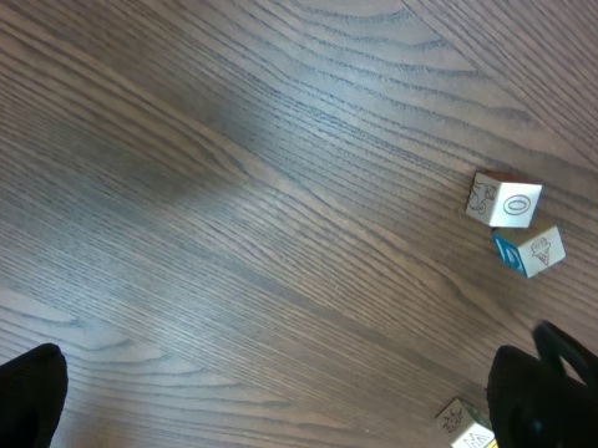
(1) The spot at (150, 21) is how far from the camera?
Solution: 218 mm
(2) The spot at (226, 70) is how far from the camera?
Solution: 236 mm
(3) The spot at (269, 173) is how far from the camera?
Solution: 263 mm
(4) The spot at (95, 208) is how far from the camera?
Solution: 248 mm
(5) The spot at (19, 137) is how far from the camera?
Solution: 224 mm
(6) The spot at (459, 61) is how far from the camera?
Solution: 263 mm
(7) From the camera, how far is the spot at (118, 88)?
Solution: 227 mm
